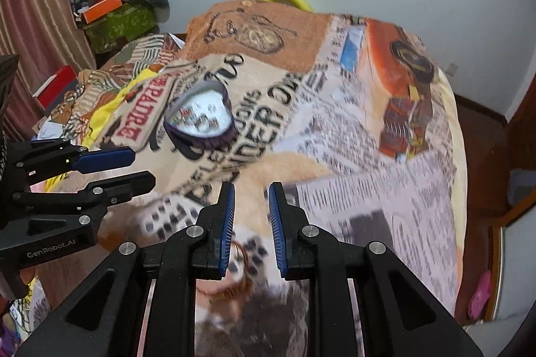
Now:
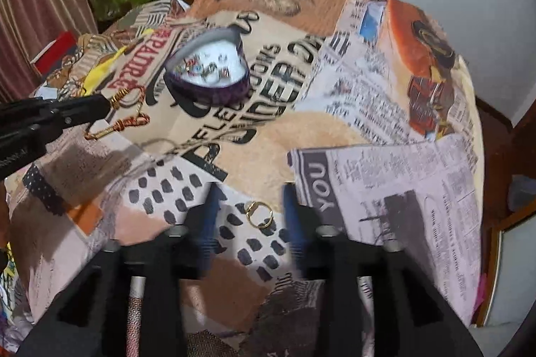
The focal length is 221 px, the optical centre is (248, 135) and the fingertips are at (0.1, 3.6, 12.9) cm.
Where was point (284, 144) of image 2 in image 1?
[262, 182]
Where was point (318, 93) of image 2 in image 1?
[294, 132]
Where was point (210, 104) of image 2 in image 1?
[204, 148]
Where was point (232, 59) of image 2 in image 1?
[220, 109]
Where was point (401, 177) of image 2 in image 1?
[368, 199]
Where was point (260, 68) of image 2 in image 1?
[244, 113]
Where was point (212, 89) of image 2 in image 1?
[204, 137]
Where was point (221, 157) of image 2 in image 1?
[213, 195]
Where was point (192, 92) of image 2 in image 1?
[188, 139]
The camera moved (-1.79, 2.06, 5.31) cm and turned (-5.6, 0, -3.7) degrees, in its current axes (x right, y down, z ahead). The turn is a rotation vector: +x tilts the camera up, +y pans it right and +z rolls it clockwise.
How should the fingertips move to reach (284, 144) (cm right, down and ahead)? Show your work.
In image 1: (262, 182)
Lens distortion: small
With the camera's turn undone = (262, 182) rotated by (5.6, 0, 3.7) degrees = (259, 161)
Disparity in x = 259 - 284 = -25 px
Pixels from centre = 259 - 248 = 11 px
Depth = (focal length * move right - pixels from centre * move ahead) / disparity = (221 * (-1.79) - 11 * 5.31) / (-25) = (-395.59 - 58.41) / (-25) = -454 / (-25) = 18.2 cm
Right of the camera = (x - centre x) * depth / focal length = (284 - 248) * 18.2 / 221 = 3.0 cm
Down from the camera = (y - centre y) * depth / focal length = (144 - 135) * 18.2 / 221 = 0.7 cm
Offset = (right, down, depth) - fingertips = (3.0, 0.7, 18.2) - (0.1, 3.6, 12.9) = (2.9, -2.9, 5.3) cm
Between the fingers? no
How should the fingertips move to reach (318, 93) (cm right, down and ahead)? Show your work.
In image 1: (294, 132)
Lens distortion: too large to triangulate
Depth by eye ≈ 25.4 cm
Right of the camera ≈ 8.5 cm
Down from the camera ≈ -5.1 cm
Offset = (right, down, depth) - fingertips = (8.5, -5.1, 25.4) - (0.1, 3.6, 12.9) = (8.4, -8.7, 12.5) cm
Between the fingers? no
